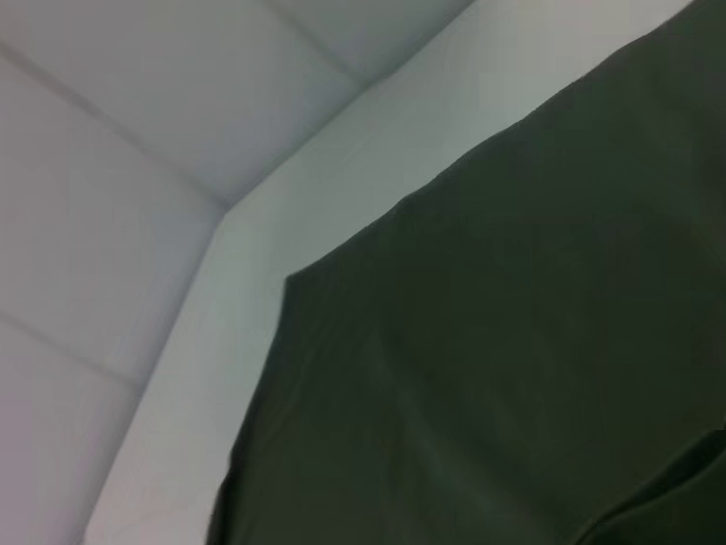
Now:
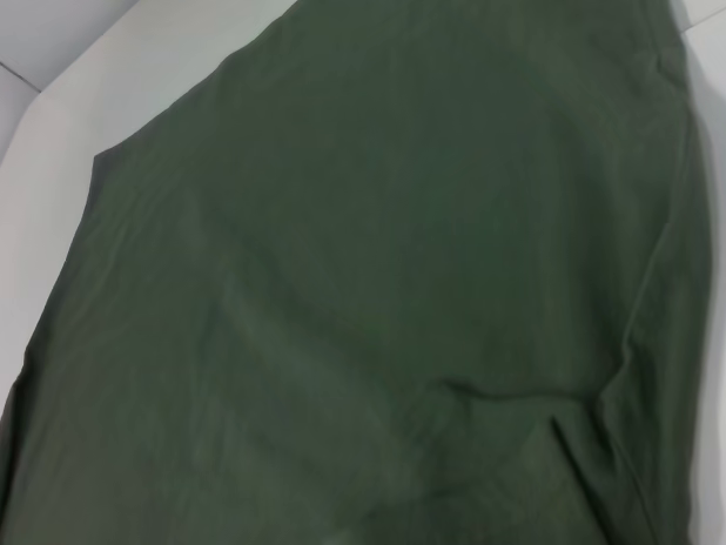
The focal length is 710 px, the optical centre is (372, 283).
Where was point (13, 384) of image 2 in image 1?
[221, 485]
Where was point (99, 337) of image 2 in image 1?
[295, 451]
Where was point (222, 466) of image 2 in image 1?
out of view
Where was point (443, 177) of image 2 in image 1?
[616, 339]
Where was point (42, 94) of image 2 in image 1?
[232, 212]
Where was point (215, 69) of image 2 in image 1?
[392, 207]
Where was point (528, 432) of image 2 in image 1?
out of view
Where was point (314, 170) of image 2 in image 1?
[490, 316]
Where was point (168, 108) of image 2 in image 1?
[350, 239]
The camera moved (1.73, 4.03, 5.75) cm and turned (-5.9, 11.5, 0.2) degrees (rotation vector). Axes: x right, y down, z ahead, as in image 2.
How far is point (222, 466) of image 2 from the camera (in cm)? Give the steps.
Match in image 1: out of view, so can't triangulate
Depth ≈ 34.6 cm
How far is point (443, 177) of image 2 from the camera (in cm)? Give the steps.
Match in image 1: (616, 339)
Lens distortion: small
With the camera's turn undone = (616, 339) rotated by (5.9, -11.5, -0.2) degrees = (465, 264)
Parallax in y = 264 - 177 = 87 px
Pixels from centre = 264 - 283 = -19 px
Depth = (focal length · move down - pixels from centre · move ahead) / parallax = (710 · 4.03 - (-19) · 5.75) / 87 = (2861.3 - (-109.25)) / 87 = 2970.55 / 87 = 34.1 cm
